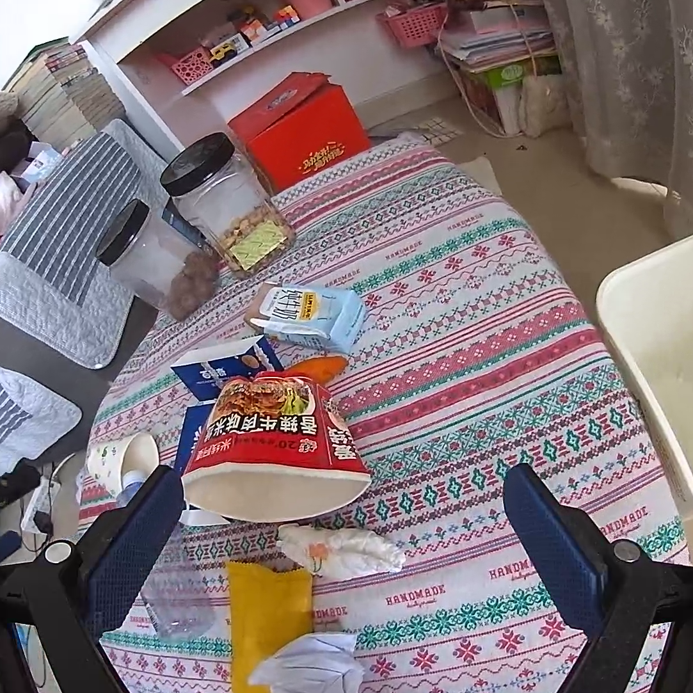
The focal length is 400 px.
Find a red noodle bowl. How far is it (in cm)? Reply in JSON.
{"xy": [275, 447], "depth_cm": 23.7}
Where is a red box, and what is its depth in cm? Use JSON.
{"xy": [303, 125], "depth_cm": 78.3}
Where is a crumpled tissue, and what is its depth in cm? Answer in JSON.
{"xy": [341, 549], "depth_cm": 24.3}
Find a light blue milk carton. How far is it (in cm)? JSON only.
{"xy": [310, 313], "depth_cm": 37.3}
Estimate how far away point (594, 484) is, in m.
0.21
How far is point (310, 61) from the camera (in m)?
0.94
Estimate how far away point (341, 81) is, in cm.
101.8
